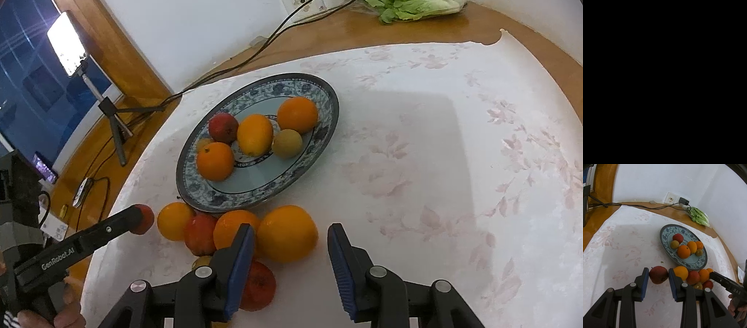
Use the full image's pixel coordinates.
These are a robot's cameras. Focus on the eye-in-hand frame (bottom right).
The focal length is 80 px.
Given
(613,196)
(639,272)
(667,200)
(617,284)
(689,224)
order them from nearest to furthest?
(617,284) < (639,272) < (613,196) < (689,224) < (667,200)

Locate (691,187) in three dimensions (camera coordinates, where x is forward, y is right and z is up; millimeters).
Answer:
(464, 219, 463)

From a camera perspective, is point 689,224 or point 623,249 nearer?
point 623,249

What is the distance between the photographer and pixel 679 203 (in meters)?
0.51

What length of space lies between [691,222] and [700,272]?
36.1 cm

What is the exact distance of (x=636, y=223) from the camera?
224 mm

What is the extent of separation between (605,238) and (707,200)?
2.728 ft

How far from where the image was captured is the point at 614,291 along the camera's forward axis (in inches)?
2.30

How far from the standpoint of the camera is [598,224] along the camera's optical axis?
0.17 metres

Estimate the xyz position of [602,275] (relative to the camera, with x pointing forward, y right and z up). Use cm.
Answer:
(9.8, -11.0, -5.2)

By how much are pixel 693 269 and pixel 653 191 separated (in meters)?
0.44

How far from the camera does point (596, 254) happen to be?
0.11m

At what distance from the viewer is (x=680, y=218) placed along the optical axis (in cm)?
40.3

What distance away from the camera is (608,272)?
10.8cm

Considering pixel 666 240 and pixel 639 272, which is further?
pixel 666 240

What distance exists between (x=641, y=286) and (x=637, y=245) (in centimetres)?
12.0

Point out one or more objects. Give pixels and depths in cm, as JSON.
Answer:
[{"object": "dark red apple", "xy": [658, 274], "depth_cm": 11.0}, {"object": "floral tablecloth", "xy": [613, 254], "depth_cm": 13.3}, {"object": "blue-patterned plate", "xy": [665, 234], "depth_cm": 22.7}]

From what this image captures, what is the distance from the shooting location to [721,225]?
55.1 cm
